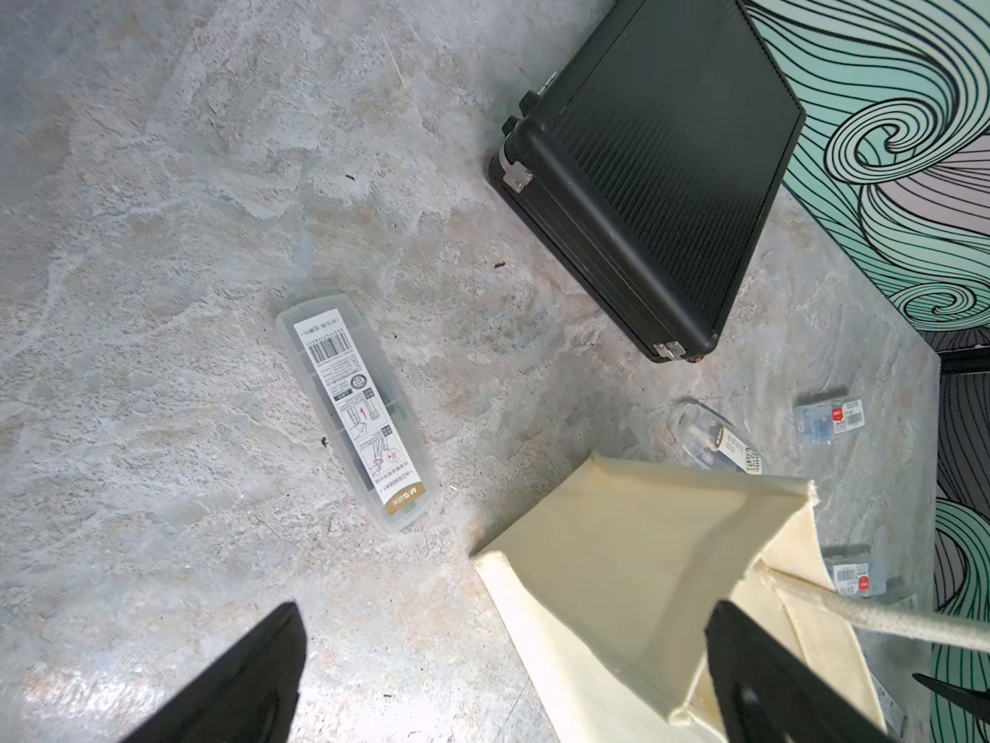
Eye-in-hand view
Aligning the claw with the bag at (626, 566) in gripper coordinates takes 6.2 cm to the right and 8.7 cm down.
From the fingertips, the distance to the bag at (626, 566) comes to 13.7 cm.
